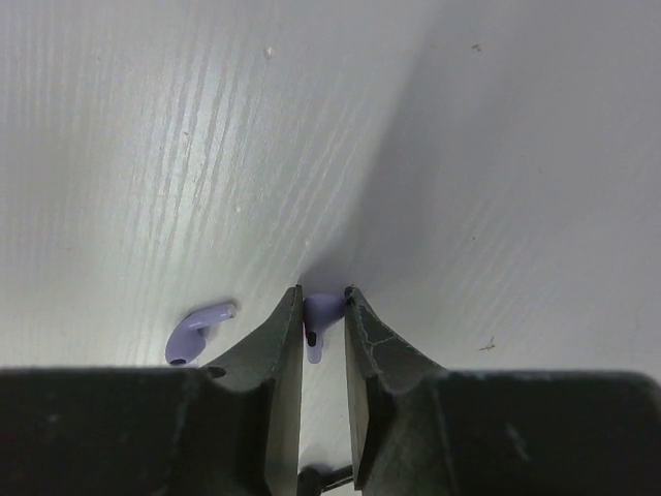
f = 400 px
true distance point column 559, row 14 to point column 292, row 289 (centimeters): 11.4
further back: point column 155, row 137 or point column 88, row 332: point column 88, row 332
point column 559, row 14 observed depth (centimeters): 11.1
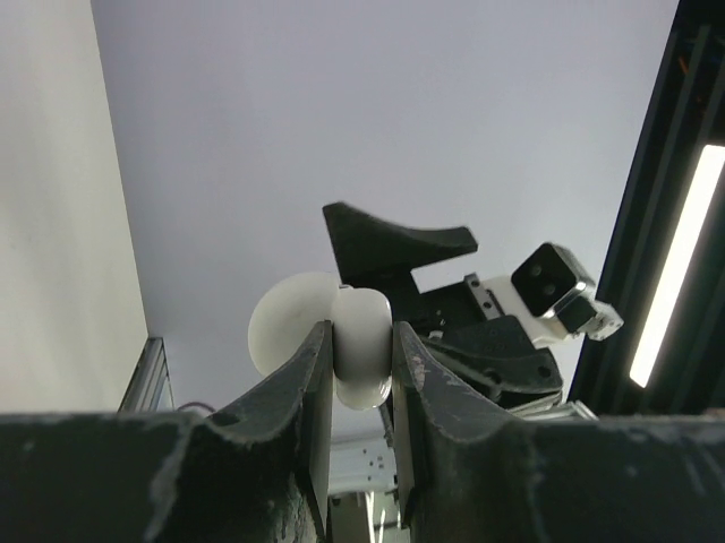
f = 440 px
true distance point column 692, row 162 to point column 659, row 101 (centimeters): 33.0
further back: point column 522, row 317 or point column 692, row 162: point column 692, row 162
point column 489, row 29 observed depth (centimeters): 69.9
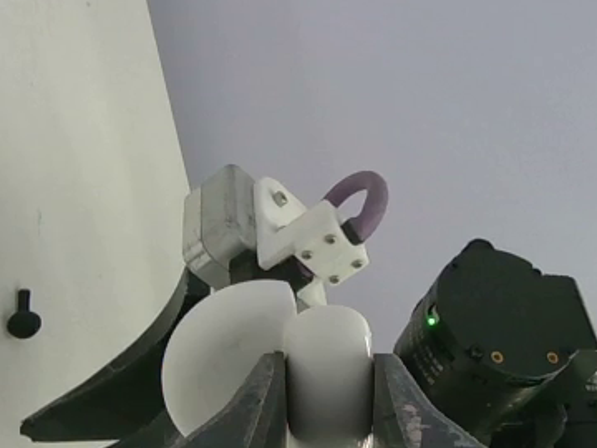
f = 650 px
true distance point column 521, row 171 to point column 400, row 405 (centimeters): 74.8
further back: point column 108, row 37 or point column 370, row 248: point column 370, row 248
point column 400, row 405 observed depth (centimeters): 10.4
